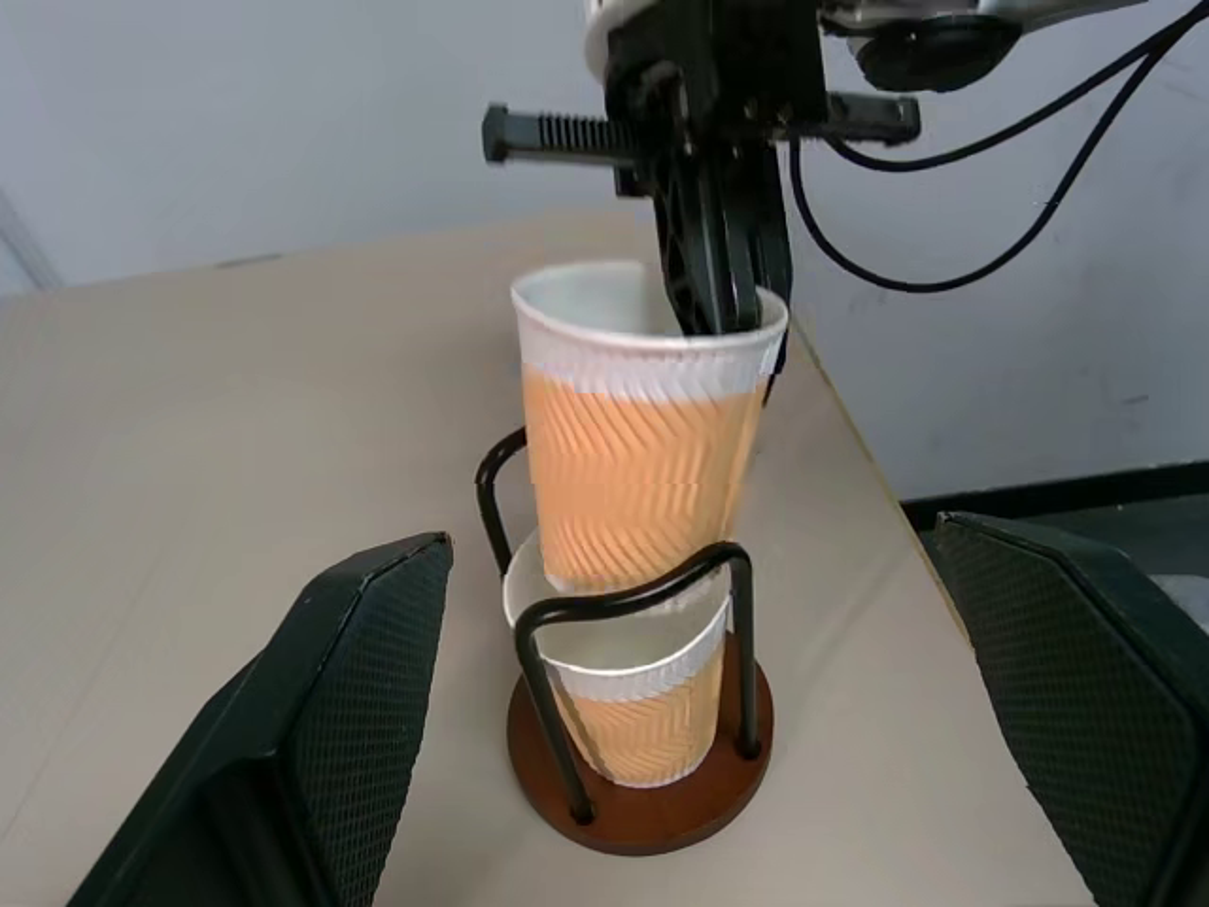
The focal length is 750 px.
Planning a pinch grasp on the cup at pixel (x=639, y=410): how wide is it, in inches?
2.3 inches.
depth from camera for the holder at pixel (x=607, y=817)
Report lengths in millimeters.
261 millimeters.
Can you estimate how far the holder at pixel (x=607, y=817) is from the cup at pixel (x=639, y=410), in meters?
0.165 meters.
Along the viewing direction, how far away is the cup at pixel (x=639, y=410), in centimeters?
17.1 centimeters.
